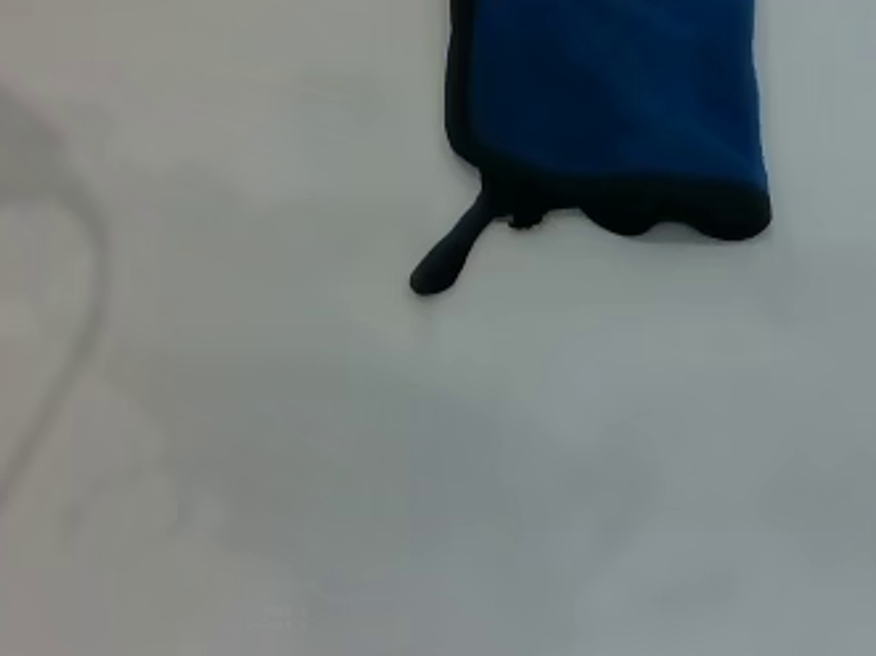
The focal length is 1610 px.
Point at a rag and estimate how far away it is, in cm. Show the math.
Position in the image: (612, 93)
Edges: (445, 121), (757, 131)
Size in pixels = √((757 − 445)² + (131 − 121)²) = 312 px
Actual size ≈ 11.1 cm
Distance = focal length × actual size / size in pixels = 1610 × 11.1 / 312 = 57.3 cm
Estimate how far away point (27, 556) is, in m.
0.499
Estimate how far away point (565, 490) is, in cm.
51.5
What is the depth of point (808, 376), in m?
0.535
